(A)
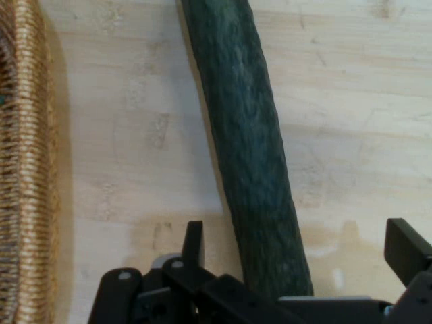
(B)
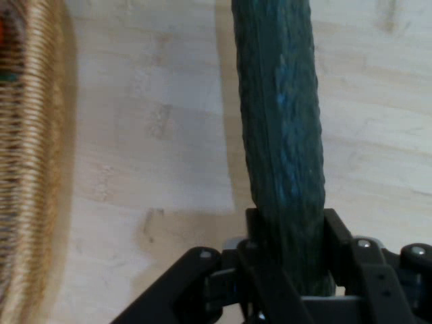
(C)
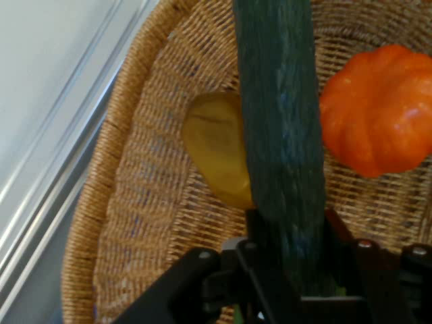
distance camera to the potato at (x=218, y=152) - 278 mm
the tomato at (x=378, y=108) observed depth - 243 mm
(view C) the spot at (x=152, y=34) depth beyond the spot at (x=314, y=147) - 170 mm
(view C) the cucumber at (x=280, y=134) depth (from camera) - 153 mm
